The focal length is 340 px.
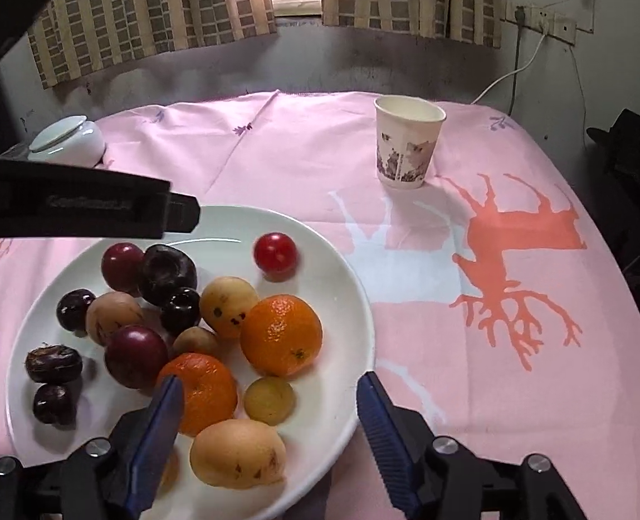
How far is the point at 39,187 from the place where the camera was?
65 millimetres

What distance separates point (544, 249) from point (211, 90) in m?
1.077

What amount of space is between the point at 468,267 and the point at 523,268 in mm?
51

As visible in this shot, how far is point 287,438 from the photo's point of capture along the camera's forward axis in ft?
0.543

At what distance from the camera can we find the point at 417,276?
0.829 ft

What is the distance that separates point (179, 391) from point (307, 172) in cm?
30.8

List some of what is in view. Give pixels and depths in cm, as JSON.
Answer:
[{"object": "tan loquat", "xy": [237, 455], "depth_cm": 12.7}, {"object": "small red fruit", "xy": [275, 255], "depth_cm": 23.4}, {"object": "paper cup", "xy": [408, 143], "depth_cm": 30.5}, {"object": "white lidded jar", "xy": [68, 140], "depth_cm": 39.4}, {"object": "white plate", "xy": [348, 285], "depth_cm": 21.4}]

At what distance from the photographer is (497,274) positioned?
246 millimetres

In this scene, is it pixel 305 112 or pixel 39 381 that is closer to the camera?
pixel 39 381

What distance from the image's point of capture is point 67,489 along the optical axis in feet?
0.148

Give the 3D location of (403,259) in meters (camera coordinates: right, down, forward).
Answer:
(0.066, -0.001, 0.267)

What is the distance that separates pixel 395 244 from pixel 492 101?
0.880 meters

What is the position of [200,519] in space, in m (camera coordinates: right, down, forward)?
(-0.055, 0.126, 0.124)

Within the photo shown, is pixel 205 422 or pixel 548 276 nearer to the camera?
pixel 205 422

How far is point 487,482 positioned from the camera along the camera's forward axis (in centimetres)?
6.6

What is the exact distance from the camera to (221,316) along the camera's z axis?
19.6cm

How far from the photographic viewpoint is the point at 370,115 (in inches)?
18.79

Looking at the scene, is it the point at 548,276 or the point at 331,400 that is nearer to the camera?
the point at 331,400
